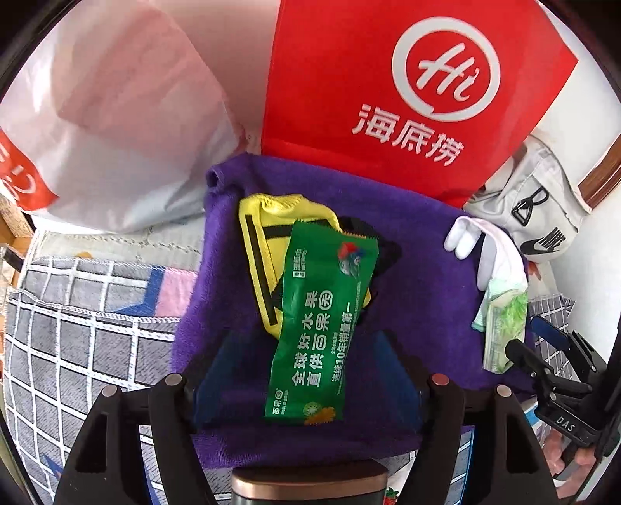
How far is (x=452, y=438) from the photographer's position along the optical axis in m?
0.04

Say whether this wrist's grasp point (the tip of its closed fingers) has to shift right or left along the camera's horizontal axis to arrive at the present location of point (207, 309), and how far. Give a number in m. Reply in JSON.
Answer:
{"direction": "left", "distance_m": 0.055}

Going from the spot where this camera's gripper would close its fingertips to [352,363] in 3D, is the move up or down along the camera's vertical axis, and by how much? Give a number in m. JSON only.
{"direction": "down", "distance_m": 0.031}

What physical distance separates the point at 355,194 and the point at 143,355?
0.21 metres

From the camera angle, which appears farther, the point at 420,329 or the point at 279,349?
the point at 420,329

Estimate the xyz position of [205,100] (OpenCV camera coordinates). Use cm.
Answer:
(-6.7, -11.1, 11.8)

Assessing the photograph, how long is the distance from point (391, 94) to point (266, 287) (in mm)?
156

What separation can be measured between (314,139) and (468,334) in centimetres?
22.7

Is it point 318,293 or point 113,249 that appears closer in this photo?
point 318,293

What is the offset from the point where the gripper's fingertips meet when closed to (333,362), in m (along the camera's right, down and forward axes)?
(0.015, 0.019, 0.000)

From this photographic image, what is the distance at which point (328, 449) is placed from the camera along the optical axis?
0.10 m

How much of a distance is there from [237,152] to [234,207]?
0.07 metres

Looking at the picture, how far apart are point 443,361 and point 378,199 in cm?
15.5

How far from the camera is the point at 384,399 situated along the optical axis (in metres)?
0.15

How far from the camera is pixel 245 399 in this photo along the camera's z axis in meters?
0.12

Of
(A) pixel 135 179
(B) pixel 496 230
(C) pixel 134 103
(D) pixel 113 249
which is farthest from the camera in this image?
(B) pixel 496 230

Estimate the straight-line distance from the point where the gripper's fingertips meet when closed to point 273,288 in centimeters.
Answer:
3.6

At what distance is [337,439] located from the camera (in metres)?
0.12

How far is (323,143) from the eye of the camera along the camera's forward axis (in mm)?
169

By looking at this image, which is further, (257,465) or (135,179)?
(135,179)

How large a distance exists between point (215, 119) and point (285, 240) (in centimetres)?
10.4

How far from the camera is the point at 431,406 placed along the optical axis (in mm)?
62

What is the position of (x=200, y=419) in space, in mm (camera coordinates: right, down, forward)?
(-35, 49, 62)

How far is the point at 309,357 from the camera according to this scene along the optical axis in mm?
129

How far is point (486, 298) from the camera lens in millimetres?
188

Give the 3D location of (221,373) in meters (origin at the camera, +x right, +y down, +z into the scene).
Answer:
(-0.035, 0.041, 0.085)

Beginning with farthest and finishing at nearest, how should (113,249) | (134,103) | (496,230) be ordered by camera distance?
(496,230)
(113,249)
(134,103)
